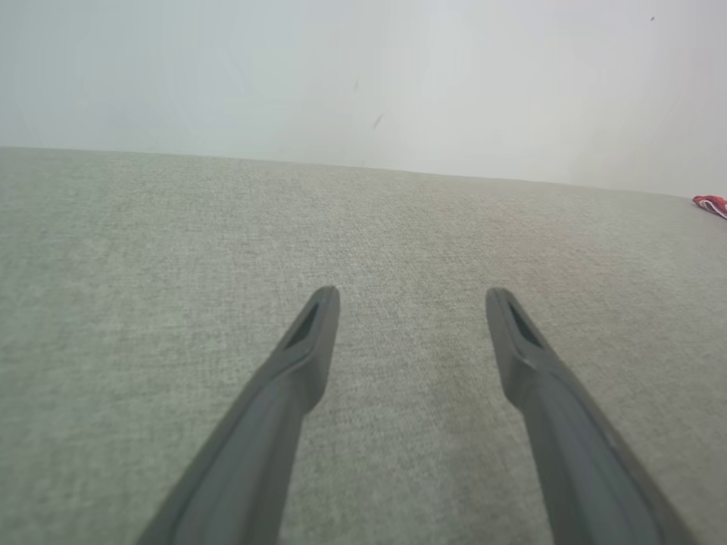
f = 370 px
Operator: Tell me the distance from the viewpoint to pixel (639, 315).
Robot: 15.6 centimeters.
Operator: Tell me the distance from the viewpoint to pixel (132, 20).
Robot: 34.1 centimeters.
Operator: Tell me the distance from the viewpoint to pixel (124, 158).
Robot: 22.2 centimeters.
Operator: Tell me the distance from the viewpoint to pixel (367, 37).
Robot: 39.8 centimeters.
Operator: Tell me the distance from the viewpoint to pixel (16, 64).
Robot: 33.7 centimeters.
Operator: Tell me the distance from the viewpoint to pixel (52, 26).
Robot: 32.8 centimeters.
